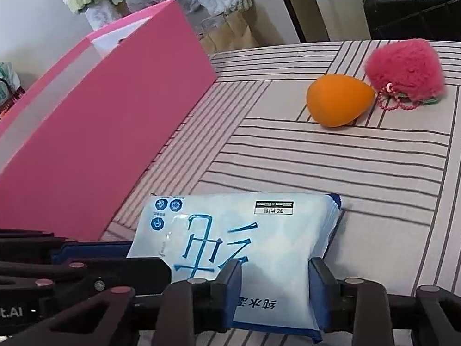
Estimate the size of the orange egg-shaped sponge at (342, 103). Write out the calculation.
True span ≈ 4.0 cm
Edge pixels: (321, 76), (355, 119)
Span in the image = sqrt((355 - 321)^2 + (119 - 76)^2) = 55 px
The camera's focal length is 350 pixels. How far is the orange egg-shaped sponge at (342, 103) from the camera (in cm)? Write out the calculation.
Distance = focal length * true span / span in the image = 350 * 4.0 / 55 = 25.5 cm
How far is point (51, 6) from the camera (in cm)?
115.0
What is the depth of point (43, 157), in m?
0.228
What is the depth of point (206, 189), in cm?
27.2
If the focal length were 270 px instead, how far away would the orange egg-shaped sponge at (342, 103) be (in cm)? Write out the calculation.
Distance = focal length * true span / span in the image = 270 * 4.0 / 55 = 19.6 cm
